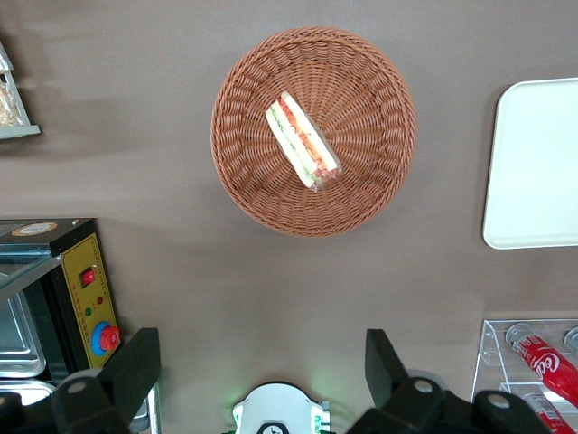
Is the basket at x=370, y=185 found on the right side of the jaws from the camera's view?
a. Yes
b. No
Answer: a
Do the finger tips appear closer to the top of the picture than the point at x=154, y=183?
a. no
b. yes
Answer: a
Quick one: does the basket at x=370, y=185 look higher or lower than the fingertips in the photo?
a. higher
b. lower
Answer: a
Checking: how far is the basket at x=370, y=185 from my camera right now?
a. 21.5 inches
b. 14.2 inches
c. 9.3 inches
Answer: a
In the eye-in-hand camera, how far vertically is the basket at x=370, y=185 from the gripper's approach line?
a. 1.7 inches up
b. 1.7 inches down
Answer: a
